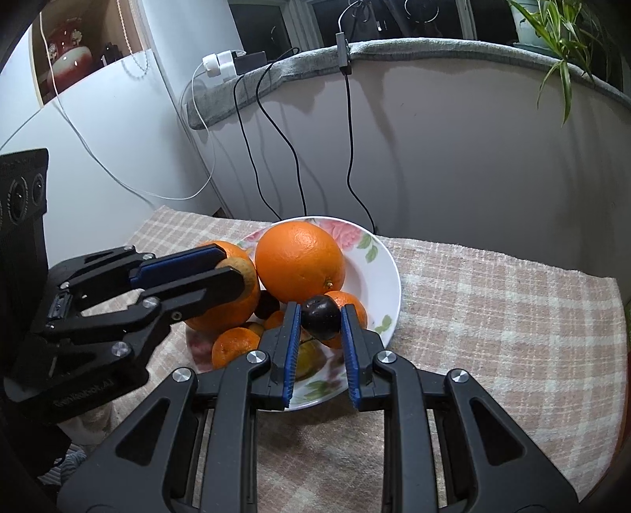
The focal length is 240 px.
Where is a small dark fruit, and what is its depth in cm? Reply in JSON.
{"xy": [320, 316], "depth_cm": 11.8}
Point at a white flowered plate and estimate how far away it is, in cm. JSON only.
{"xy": [373, 278], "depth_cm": 18.2}
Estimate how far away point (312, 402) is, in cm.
11.7
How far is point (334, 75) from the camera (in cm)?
29.2
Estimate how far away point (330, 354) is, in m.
0.153
